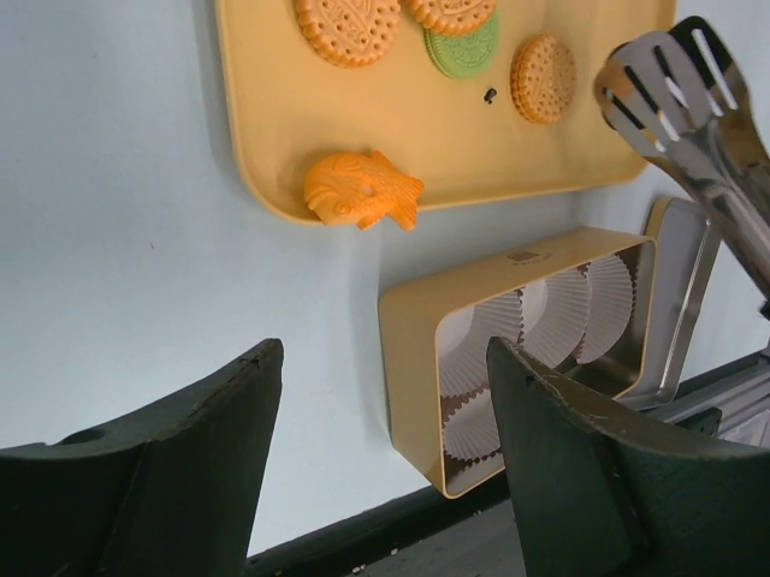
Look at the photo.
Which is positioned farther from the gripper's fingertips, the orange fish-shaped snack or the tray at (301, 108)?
The tray.
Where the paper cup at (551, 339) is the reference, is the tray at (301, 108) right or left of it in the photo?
Left.
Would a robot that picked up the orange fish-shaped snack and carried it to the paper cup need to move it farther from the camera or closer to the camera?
Farther.
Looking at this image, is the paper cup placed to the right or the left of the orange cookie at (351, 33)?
Right.
